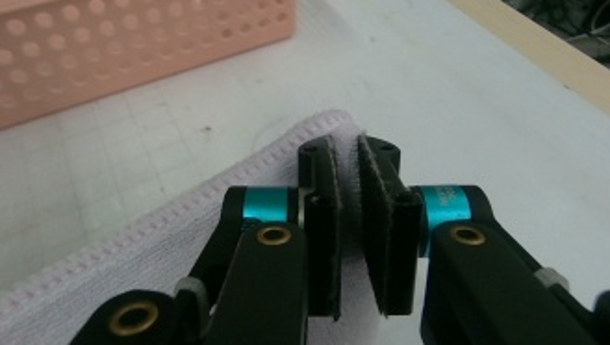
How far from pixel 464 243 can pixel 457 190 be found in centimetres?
1.8

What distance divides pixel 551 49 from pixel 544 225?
0.194 m

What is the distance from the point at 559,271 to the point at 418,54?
0.605 feet

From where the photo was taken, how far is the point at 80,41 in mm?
250

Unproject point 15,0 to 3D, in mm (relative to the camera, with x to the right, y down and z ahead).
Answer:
(-267, -159, 362)

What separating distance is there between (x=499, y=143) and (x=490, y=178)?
0.102 feet

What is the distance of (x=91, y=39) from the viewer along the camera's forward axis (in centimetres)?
25.2

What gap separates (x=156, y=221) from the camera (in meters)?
0.096

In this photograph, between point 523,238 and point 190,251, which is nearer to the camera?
point 190,251

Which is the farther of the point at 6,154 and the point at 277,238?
the point at 6,154

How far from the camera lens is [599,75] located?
322mm

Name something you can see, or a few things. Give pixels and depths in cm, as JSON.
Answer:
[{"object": "basket", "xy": [97, 17], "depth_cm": 24.4}]

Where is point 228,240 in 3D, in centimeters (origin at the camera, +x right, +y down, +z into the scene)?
(-1.4, 1.3, 7.8)

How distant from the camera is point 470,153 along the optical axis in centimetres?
25.8

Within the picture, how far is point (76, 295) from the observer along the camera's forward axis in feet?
0.286

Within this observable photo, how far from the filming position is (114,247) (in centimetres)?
9.1

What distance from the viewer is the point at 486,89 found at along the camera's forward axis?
292 mm

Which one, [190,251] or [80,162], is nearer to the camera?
[190,251]
